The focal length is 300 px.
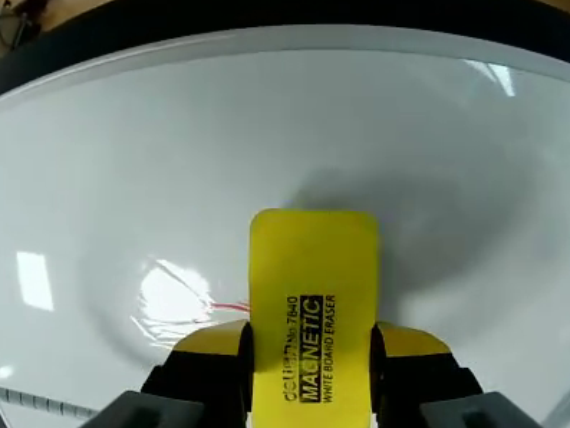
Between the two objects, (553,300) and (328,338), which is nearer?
(328,338)

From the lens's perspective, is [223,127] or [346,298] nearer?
[346,298]

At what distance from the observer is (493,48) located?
13.1 cm

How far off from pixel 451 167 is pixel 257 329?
0.121 metres

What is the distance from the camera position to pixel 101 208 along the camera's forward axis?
0.158m

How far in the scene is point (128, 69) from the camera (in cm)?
15.3

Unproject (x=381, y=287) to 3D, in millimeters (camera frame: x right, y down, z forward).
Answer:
(48, 38, 144)

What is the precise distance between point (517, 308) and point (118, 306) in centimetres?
24.2

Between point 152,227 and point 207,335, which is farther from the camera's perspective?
point 152,227

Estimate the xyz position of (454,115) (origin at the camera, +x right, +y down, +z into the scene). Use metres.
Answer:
(0.089, -0.052, 0.136)

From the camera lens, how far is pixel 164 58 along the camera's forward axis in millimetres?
151

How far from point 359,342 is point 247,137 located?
107mm

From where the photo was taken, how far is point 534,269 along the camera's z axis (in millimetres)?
134

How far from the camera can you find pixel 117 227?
0.157 m

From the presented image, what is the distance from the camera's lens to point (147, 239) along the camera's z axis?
15.5 centimetres

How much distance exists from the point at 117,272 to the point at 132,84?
111 mm

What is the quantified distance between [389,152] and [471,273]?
0.080m

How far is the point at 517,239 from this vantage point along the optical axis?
135mm

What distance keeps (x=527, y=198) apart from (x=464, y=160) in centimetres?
5.0

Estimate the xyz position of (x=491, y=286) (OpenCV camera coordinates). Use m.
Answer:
(0.114, 0.043, 0.138)

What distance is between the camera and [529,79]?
12.9cm
